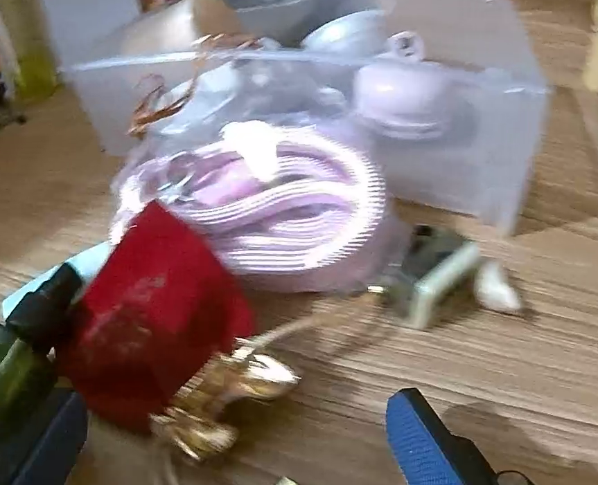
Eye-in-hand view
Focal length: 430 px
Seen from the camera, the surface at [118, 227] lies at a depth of 17.3 centimeters.
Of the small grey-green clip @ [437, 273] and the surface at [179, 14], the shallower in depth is the small grey-green clip @ [437, 273].
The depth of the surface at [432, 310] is 15.4 centimeters.
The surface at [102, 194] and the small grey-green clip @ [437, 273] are 19.4 centimeters apart.
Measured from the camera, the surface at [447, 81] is 15.4 centimeters away.
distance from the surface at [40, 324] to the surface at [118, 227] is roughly 5.7 centimeters
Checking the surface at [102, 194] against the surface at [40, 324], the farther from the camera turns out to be the surface at [102, 194].
